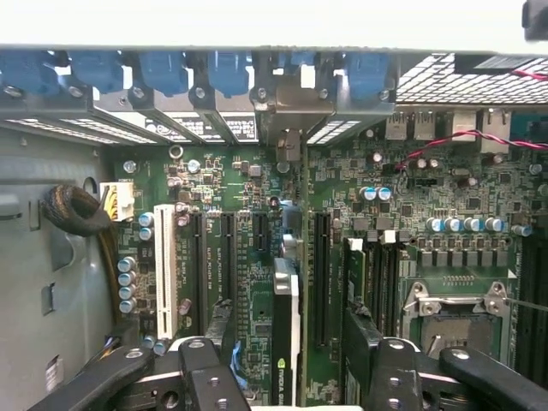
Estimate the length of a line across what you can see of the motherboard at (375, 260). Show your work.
Actual span ≈ 26.9 cm
Endpoints: (122, 278), (519, 251)
Span in the image = √((519 − 122)² + (278 − 251)²) = 398 px
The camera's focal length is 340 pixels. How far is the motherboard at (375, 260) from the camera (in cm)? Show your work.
Distance from the camera = focal length × actual span ÷ span in the image = 340 × 26.9 ÷ 398 = 23.0 cm
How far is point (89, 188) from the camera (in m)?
0.207
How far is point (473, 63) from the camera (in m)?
0.088
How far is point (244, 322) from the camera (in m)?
0.230
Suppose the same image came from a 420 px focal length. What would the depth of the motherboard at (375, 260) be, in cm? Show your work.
Distance from the camera = focal length × actual span ÷ span in the image = 420 × 26.9 ÷ 398 = 28.4 cm
